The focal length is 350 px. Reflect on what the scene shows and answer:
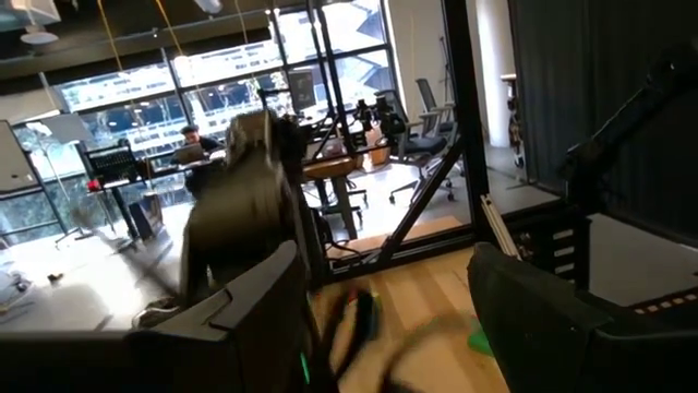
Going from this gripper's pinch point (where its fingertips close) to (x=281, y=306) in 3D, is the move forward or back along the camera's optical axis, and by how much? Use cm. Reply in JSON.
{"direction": "back", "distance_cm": 2.8}

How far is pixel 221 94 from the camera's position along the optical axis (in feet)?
12.588

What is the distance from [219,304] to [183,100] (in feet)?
14.064

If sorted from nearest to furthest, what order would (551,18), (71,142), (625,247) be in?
(625,247), (551,18), (71,142)

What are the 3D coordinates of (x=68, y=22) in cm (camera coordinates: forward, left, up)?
(365.3, 297.1, 185.6)

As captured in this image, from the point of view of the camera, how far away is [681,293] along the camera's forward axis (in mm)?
1571

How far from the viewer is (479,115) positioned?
0.668m

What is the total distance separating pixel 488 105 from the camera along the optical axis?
3.709 meters

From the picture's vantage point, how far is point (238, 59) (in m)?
3.824

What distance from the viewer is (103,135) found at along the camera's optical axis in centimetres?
375.0

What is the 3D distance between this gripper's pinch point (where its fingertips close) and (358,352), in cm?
46.0

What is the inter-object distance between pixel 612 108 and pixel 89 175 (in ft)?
15.172

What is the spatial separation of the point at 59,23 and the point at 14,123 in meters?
1.139

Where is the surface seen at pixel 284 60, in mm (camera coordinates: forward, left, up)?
(3720, 720, 1472)

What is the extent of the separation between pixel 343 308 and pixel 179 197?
381.2cm

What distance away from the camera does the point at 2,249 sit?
3.772m

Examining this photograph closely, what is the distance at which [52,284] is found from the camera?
356.8 cm

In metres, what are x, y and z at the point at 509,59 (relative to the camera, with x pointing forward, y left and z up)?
(3.369, -1.514, 1.349)

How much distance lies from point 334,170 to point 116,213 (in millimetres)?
3119

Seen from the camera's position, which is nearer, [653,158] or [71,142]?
[653,158]

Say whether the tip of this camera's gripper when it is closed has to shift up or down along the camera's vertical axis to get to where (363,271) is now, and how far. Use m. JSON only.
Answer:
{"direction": "down", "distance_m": 0.128}

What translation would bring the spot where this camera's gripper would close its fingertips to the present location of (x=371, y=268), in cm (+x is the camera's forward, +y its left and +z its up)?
(62.0, -2.9, -12.1)

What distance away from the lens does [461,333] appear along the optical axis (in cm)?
51.2

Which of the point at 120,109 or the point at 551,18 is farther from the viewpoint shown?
the point at 120,109

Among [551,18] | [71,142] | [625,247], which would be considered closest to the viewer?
[625,247]

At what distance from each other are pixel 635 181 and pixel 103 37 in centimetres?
491.7

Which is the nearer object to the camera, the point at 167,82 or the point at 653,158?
the point at 653,158
